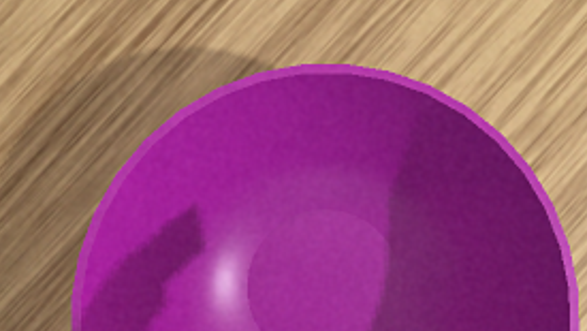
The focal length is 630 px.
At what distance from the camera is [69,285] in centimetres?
27.2

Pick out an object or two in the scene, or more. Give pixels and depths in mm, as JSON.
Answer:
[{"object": "bowl", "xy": [325, 312], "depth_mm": 264}]

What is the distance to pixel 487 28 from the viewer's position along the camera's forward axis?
0.271 m

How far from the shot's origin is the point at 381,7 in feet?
0.896

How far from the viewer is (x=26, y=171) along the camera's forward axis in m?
0.275

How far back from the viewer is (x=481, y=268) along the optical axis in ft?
0.797

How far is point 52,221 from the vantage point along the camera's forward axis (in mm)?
274

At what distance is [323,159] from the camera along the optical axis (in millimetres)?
256

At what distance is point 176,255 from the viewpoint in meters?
0.249
